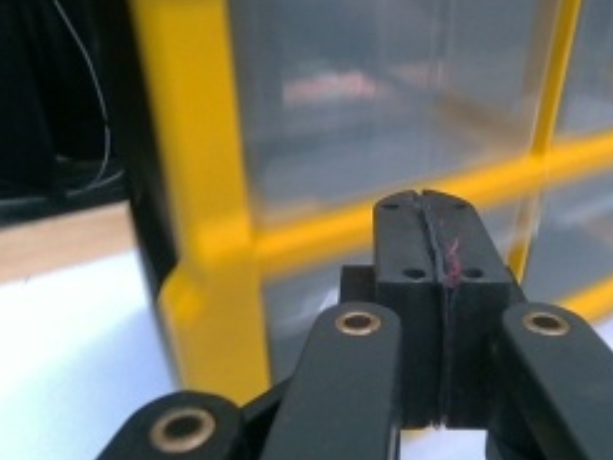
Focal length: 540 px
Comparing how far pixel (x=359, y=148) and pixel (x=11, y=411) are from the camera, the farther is pixel (x=11, y=411).
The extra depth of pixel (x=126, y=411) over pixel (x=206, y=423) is 197 mm.
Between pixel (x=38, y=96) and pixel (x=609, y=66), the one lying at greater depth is pixel (x=38, y=96).
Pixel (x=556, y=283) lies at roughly 258 mm from the camera.
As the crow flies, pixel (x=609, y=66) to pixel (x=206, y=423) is 202 mm.
